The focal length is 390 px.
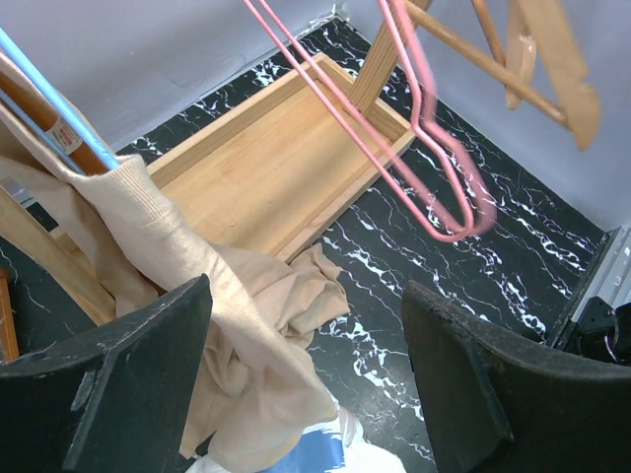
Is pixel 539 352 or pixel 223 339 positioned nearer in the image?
pixel 539 352

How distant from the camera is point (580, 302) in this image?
0.66 metres

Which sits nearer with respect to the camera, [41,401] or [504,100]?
[41,401]

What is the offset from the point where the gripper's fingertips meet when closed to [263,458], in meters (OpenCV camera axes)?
(-0.036, 0.169, 0.178)

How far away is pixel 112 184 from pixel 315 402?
0.442ft

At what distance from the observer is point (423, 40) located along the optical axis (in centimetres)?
77.9

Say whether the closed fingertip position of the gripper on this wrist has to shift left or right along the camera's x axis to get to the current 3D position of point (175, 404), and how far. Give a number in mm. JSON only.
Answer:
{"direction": "left", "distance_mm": 37}

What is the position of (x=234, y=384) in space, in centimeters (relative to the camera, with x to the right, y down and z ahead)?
(-9.1, 17.9, 47.3)

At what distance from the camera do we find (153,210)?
0.14 m

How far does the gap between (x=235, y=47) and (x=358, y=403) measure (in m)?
0.62

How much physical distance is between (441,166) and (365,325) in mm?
347

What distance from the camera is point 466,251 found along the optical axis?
657 millimetres

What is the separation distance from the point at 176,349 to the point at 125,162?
0.07 m

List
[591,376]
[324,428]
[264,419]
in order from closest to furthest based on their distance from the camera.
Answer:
[591,376], [264,419], [324,428]

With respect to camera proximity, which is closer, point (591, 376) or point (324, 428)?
point (591, 376)

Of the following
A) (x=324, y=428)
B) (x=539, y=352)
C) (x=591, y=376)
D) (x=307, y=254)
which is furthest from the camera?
(x=307, y=254)

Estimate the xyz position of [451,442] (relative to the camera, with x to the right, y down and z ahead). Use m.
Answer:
(0.036, 0.051, 0.096)

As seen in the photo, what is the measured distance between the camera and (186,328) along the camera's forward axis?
0.12 metres

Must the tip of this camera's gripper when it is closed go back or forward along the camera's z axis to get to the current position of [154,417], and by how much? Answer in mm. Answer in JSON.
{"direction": "back", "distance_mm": 53}

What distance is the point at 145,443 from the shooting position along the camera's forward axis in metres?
0.09

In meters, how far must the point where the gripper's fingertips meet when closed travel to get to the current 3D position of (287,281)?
0.34

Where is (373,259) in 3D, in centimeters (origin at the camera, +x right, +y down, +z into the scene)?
(10.3, 3.3, 61.5)

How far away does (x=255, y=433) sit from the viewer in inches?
9.80

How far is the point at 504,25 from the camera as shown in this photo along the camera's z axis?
65.1cm

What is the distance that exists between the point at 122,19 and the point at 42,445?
56.6 centimetres

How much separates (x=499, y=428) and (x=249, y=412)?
0.642ft

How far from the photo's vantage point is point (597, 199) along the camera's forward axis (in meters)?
0.73
